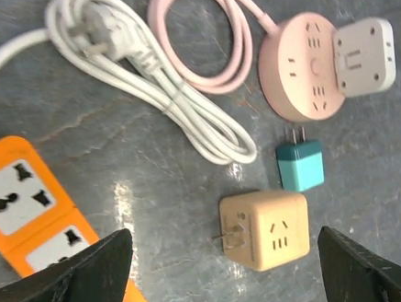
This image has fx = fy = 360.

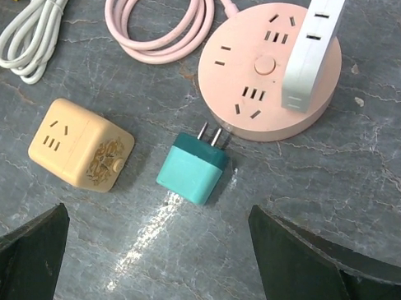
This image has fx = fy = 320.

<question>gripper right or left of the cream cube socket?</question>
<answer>right</answer>
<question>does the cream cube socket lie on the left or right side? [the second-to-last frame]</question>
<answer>right</answer>
